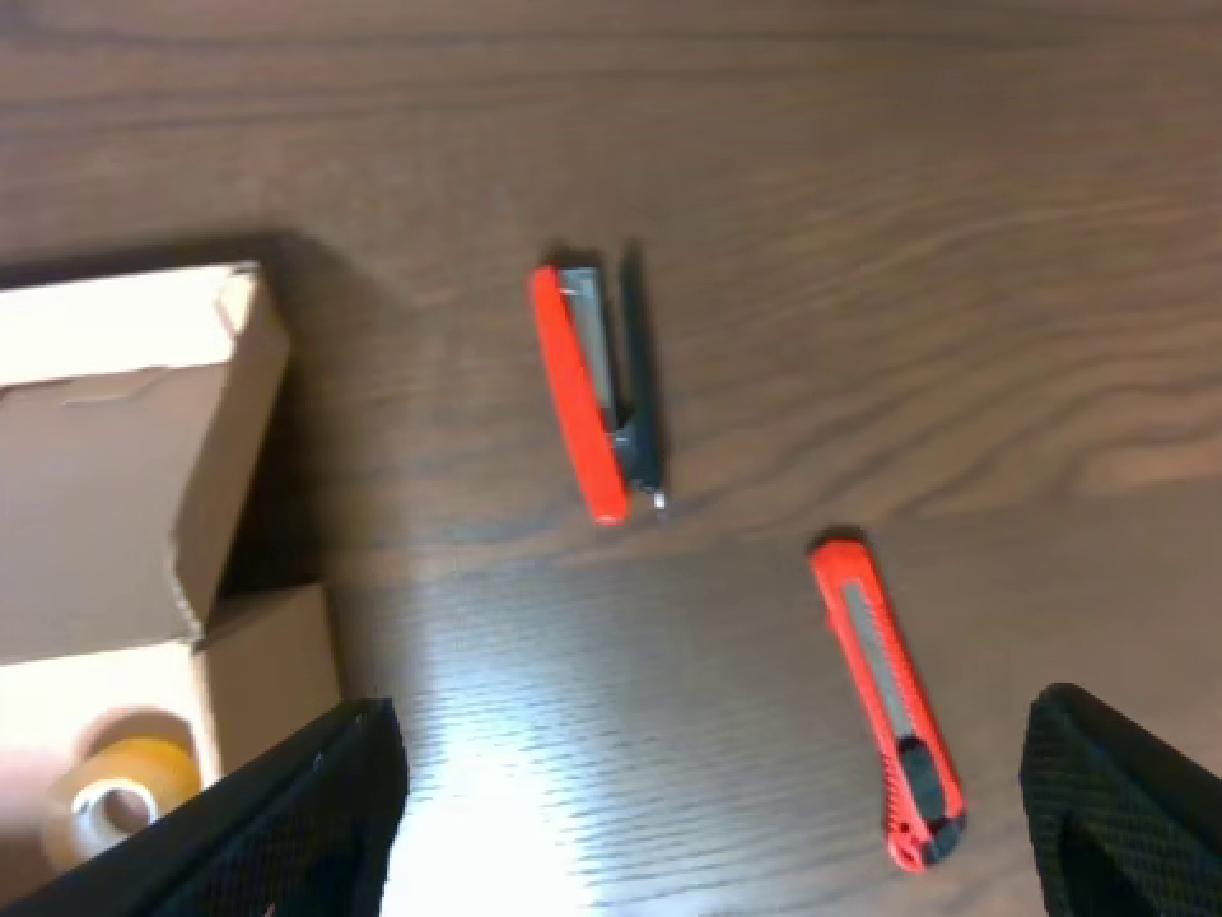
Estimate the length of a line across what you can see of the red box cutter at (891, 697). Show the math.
True size ≈ 14.5 cm
Edge pixels: (849, 540), (936, 862)
Size in the image = √((936 − 849)² + (862 − 540)²) = 334 px
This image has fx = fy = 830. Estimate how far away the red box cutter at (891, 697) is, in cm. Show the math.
Distance = focal length × true size ÷ size in the image = 830 × 14.5 ÷ 334 = 36.0 cm
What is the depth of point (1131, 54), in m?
0.348
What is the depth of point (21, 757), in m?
0.338
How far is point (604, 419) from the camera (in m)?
0.328
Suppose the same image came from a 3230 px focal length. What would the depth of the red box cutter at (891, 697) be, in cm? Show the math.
Distance = focal length × true size ÷ size in the image = 3230 × 14.5 ÷ 334 = 140.2 cm
